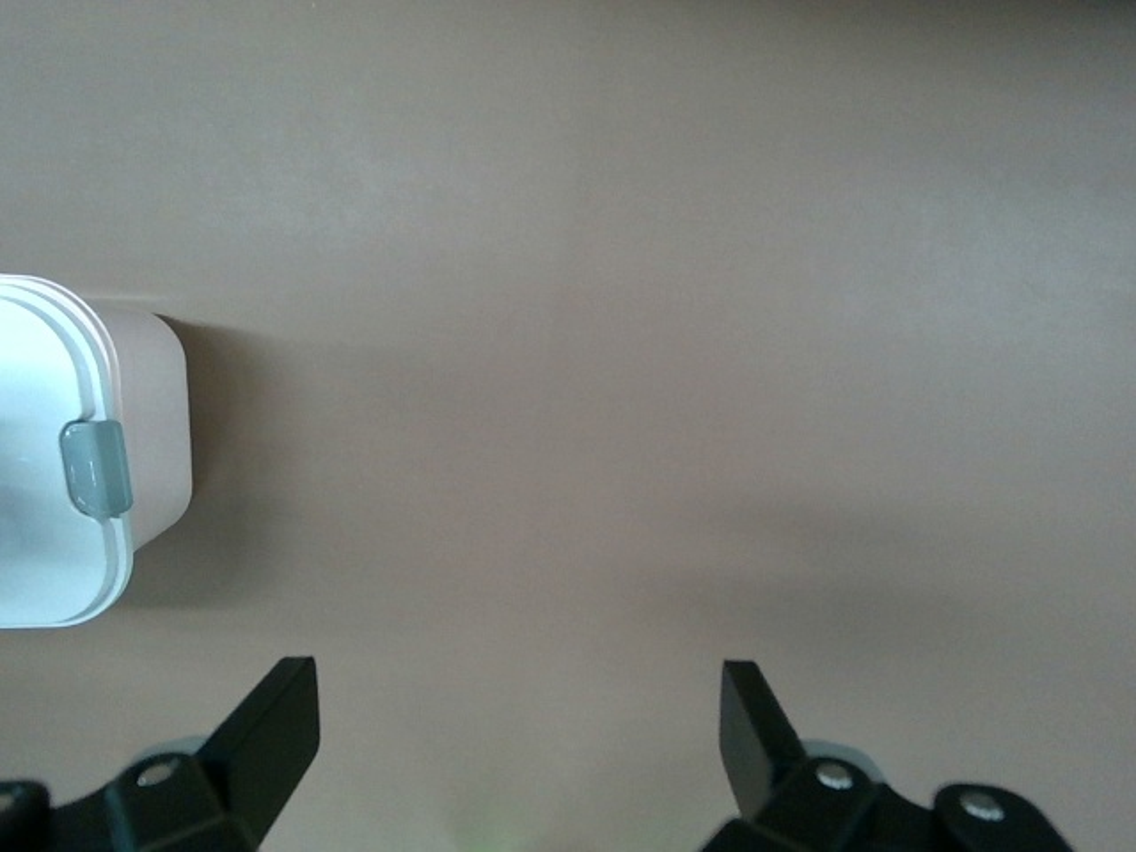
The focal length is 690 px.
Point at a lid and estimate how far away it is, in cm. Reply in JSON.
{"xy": [64, 480], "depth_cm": 44.8}
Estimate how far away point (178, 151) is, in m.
0.563
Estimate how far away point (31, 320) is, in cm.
43.0
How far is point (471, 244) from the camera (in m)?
0.573
